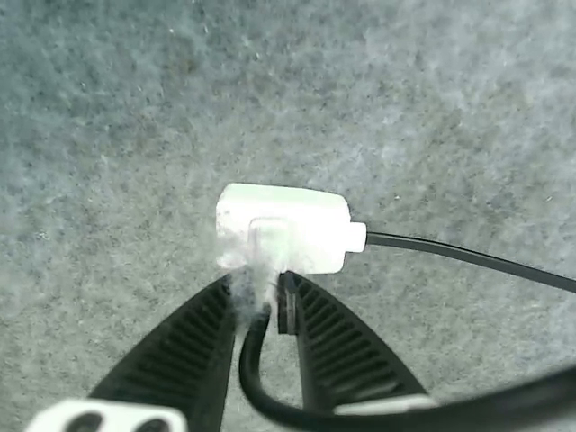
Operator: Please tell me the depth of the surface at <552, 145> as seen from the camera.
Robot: ~142 millimeters
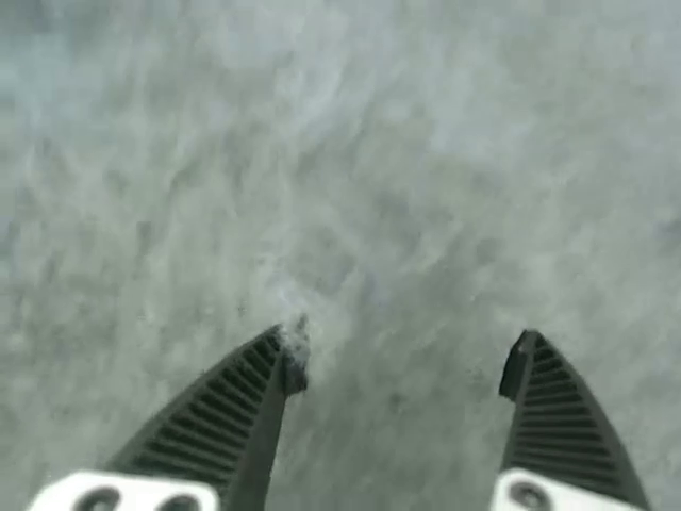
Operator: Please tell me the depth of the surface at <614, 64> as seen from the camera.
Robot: ~222 millimeters
